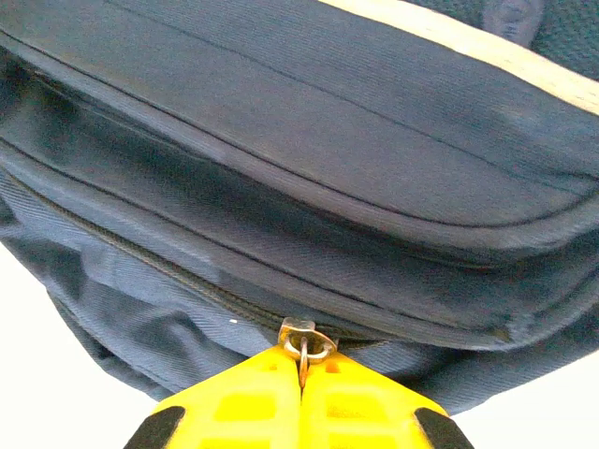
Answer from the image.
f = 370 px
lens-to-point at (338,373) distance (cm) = 7.7
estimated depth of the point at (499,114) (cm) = 9.2
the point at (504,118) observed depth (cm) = 9.2
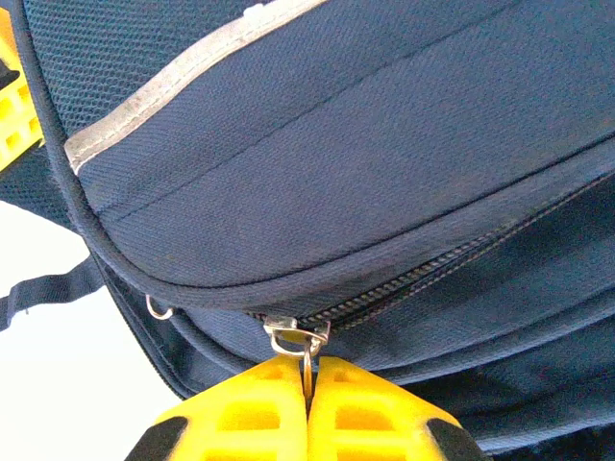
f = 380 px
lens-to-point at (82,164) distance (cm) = 10.6
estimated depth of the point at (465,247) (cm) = 8.6
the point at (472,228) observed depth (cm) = 8.0
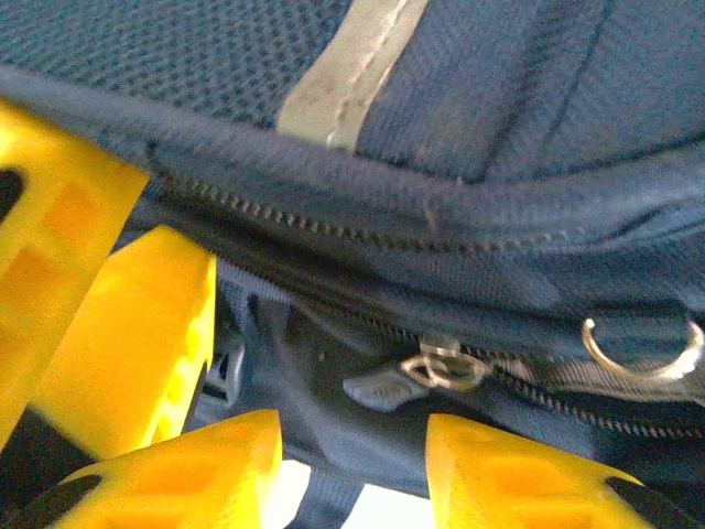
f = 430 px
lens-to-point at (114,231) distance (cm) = 6.8
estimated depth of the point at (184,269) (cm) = 10.0
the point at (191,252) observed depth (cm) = 10.2
